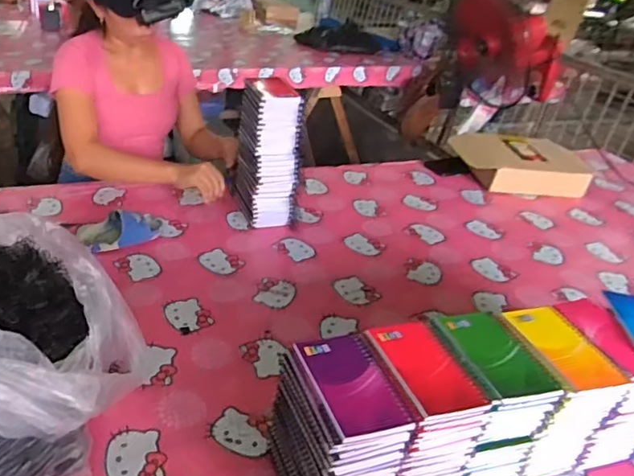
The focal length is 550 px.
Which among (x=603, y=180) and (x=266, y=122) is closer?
(x=266, y=122)

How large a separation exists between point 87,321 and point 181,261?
0.34 m

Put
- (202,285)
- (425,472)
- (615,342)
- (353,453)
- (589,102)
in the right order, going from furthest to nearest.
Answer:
(589,102), (202,285), (615,342), (425,472), (353,453)

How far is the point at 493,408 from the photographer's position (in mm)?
671

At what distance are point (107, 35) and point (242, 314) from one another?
0.78 metres

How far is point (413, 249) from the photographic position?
1.28 meters

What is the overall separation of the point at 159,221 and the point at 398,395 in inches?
27.14

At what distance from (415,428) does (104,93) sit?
1069mm

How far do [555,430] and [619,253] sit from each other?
2.699ft

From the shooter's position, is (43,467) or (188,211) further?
(188,211)

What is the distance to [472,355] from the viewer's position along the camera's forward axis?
2.390 ft

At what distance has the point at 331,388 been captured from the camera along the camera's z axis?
0.62m

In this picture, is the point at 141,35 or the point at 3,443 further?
the point at 141,35

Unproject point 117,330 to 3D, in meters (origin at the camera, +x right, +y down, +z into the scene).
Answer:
(-0.294, 0.134, 0.791)

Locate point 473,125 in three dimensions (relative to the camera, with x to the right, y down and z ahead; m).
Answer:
(0.658, -0.494, 2.496)

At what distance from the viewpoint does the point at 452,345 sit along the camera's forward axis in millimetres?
741

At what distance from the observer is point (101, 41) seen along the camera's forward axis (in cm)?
125.9

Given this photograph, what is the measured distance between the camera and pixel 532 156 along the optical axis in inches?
65.50

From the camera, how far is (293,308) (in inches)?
40.42

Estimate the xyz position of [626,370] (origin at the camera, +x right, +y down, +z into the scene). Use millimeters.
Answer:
(376, 159, 779)

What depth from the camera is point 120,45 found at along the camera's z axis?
1264 mm

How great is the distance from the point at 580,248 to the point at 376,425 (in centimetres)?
101.4

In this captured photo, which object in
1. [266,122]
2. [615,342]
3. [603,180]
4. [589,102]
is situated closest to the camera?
[615,342]
